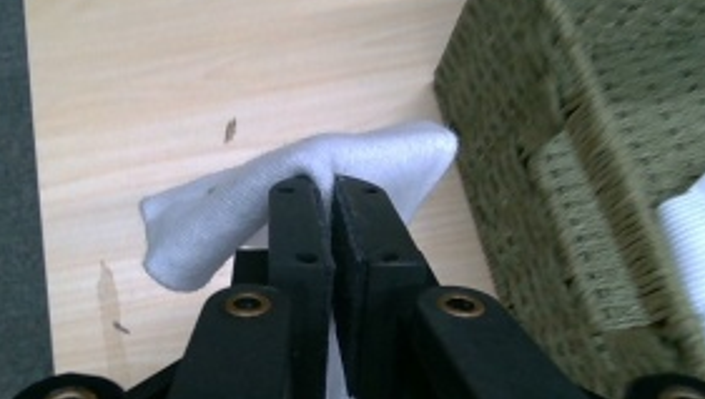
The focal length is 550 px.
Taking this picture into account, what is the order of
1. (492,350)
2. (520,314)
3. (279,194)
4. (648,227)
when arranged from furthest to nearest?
(520,314)
(648,227)
(279,194)
(492,350)

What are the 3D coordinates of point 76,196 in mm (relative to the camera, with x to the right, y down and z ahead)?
(-154, -2, 289)

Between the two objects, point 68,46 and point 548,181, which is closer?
point 548,181

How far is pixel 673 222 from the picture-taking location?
12.21 inches

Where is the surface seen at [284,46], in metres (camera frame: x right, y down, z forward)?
(-0.043, -0.096, 0.343)

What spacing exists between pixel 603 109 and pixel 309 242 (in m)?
0.15

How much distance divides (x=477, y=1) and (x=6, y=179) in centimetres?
95.4

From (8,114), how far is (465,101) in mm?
988

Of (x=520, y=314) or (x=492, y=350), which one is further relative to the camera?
(x=520, y=314)

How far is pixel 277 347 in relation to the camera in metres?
0.07

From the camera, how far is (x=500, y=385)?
0.208ft

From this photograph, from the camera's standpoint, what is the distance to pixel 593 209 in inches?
8.58

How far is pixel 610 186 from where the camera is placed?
20.4cm

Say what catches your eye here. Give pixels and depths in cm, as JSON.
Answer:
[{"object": "sock", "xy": [327, 156], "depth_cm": 13.7}, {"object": "woven basket", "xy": [568, 111], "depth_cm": 22.0}]

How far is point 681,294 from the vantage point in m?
0.18

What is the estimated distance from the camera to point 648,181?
13.14 inches

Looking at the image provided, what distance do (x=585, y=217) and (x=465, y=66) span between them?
0.355 feet

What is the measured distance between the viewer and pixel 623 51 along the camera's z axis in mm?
368
